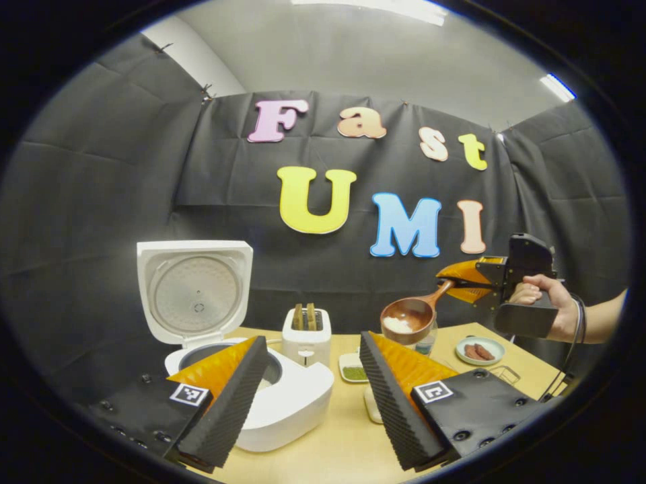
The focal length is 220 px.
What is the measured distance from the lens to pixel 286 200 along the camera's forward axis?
91.1 centimetres

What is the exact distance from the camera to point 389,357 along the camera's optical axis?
10.6cm

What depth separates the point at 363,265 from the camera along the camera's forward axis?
92.8cm

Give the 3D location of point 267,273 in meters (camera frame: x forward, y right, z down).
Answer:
(0.896, -0.239, 0.154)

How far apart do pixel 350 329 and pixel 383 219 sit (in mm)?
592

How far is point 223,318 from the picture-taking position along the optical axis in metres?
0.457

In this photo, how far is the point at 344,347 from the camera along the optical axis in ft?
2.396

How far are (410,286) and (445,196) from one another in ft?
1.755

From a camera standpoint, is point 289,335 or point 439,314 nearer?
point 289,335

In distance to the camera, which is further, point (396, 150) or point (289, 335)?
point (396, 150)

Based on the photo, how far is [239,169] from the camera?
0.905 metres

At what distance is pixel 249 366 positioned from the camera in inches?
3.89

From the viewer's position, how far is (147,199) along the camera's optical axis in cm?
66.6

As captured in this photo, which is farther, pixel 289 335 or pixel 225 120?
pixel 225 120

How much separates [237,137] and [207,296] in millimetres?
918

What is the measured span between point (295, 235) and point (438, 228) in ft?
2.245

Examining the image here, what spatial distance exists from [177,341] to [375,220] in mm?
886

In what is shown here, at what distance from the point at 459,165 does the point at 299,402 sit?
4.252 ft

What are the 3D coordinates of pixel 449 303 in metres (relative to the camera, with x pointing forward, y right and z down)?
(0.919, 0.649, 0.350)

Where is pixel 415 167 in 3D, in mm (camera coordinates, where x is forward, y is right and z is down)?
(943, 466, -420)

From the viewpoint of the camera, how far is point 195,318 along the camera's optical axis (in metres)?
0.393
